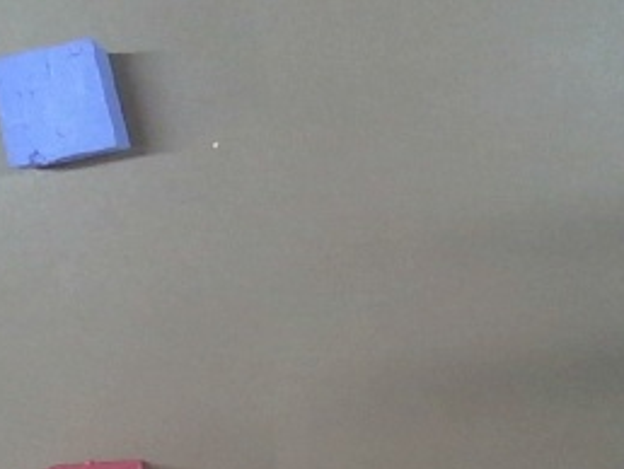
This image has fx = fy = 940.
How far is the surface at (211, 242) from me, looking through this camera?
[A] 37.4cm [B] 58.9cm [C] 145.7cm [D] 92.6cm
[B] 58.9cm
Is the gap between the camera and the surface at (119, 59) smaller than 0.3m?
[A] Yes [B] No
[B] No
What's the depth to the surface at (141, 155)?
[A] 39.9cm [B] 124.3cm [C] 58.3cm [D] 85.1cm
[C] 58.3cm
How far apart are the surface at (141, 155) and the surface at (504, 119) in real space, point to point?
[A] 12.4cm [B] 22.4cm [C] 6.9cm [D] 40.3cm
[B] 22.4cm
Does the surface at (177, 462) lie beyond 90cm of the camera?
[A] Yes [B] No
[B] No
